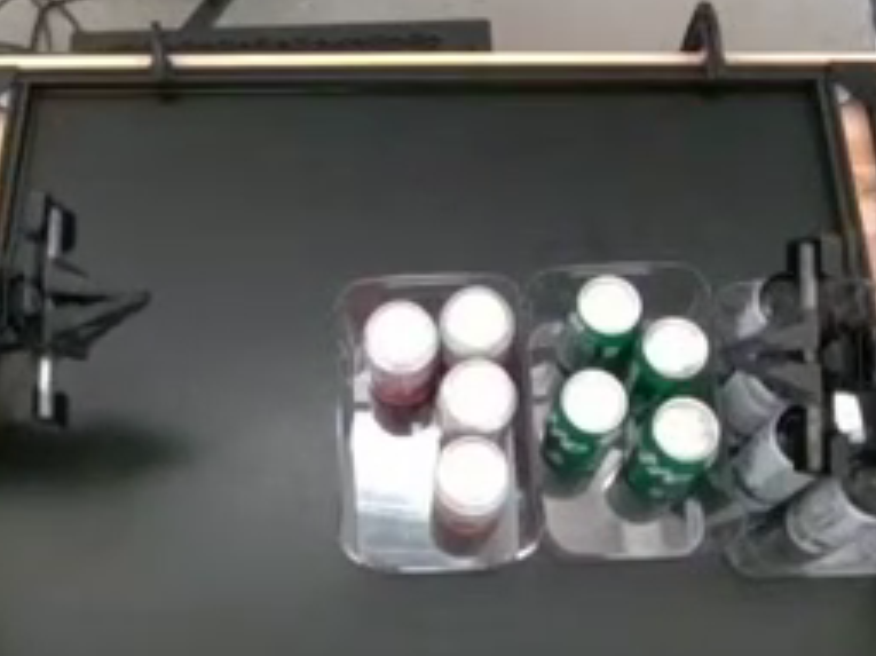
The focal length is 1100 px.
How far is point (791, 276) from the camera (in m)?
0.869
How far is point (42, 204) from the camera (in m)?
0.859
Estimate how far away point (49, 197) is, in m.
0.864
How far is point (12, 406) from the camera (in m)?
0.802
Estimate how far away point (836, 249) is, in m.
0.817
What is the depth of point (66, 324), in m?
0.831
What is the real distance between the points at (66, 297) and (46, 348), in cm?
4.3
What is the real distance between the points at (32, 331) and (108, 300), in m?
0.060
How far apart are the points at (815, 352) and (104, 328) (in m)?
0.549
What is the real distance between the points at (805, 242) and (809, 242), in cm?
0.3
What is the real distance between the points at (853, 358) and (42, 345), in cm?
60.8
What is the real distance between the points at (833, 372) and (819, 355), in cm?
1.9
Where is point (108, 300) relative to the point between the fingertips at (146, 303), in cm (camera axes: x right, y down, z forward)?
-2.8, -0.3, -0.3
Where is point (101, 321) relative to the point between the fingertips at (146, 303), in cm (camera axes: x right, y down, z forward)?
-3.2, 1.3, -0.8
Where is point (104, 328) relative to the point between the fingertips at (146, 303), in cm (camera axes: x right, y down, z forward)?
-3.4, 1.9, 0.8
